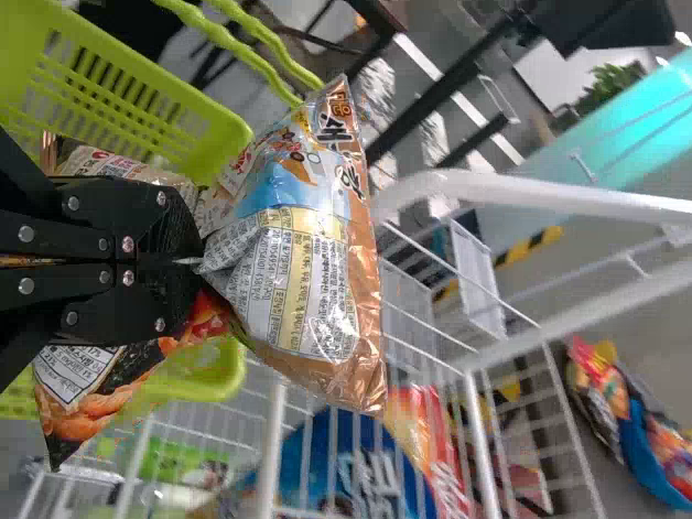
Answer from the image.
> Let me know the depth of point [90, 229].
0.117 m.
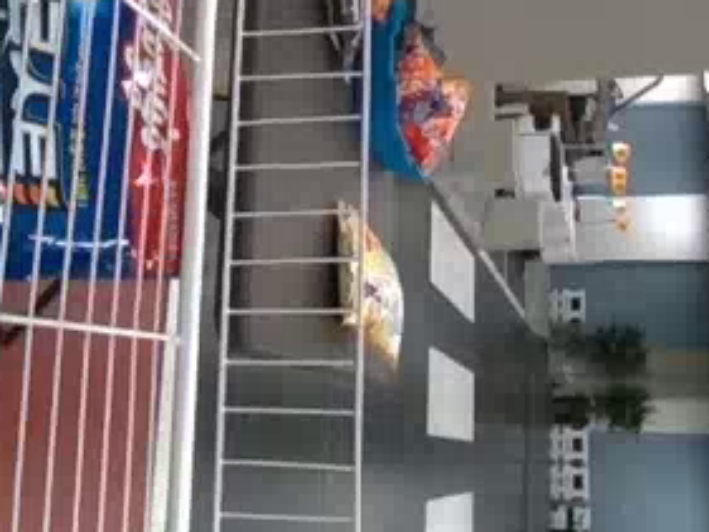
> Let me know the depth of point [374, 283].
1.429 m.
